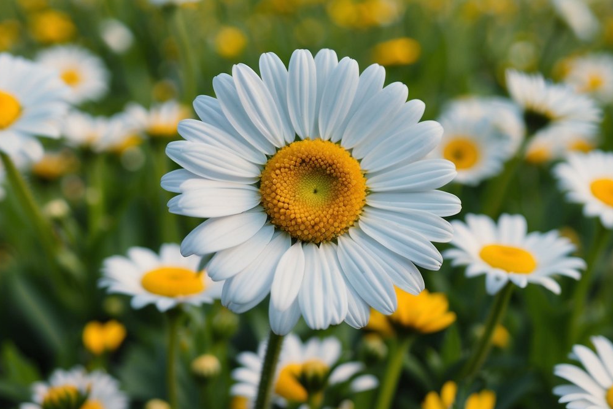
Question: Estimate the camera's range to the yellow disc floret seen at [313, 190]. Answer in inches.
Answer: 7.2 inches.

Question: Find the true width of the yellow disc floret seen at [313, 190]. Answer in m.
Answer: 0.020 meters.

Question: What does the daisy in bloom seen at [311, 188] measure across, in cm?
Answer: 5.4 centimeters.

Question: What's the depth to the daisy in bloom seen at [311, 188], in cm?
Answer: 18.2 centimeters.

